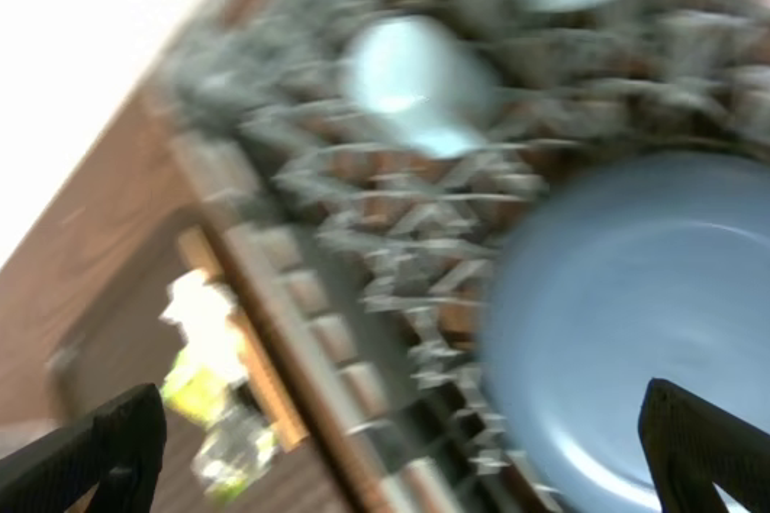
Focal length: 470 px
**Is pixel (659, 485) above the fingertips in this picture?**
No.

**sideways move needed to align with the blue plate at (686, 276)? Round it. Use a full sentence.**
The arm's lateral step to align the jaws with the blue plate at (686, 276) is 12 centimeters to the right.

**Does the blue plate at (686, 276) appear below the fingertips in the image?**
No.

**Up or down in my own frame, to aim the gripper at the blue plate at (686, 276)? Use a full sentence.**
To aim directly at the blue plate at (686, 276), the end effector must shift, in its own frame, down.

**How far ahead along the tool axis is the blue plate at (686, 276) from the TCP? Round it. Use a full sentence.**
The along-axis distance from the fingertips to the blue plate at (686, 276) works out to 10 centimeters.

